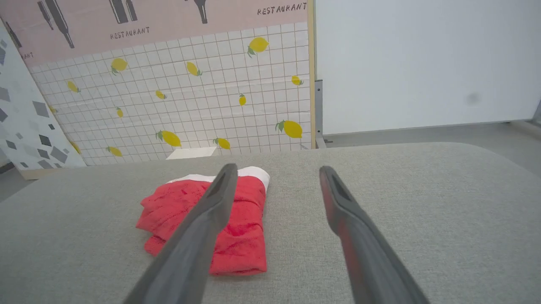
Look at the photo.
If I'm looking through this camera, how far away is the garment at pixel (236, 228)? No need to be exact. About 23 cm.
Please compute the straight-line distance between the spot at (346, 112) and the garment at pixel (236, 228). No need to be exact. About 96 cm.
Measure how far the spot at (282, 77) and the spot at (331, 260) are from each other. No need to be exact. About 74 cm.
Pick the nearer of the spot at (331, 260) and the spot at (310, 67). The spot at (331, 260).
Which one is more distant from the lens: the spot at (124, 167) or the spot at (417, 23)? The spot at (417, 23).
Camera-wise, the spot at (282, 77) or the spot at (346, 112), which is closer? The spot at (282, 77).
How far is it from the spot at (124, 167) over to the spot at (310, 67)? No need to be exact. About 69 cm.
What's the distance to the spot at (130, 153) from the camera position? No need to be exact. About 108 cm.
